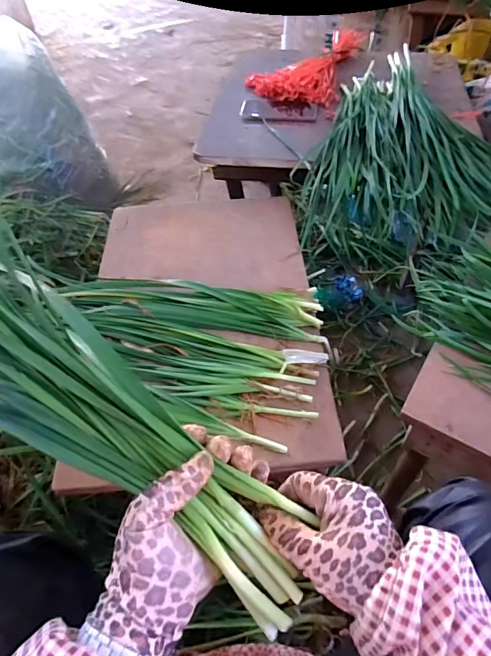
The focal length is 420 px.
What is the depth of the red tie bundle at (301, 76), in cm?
105.1
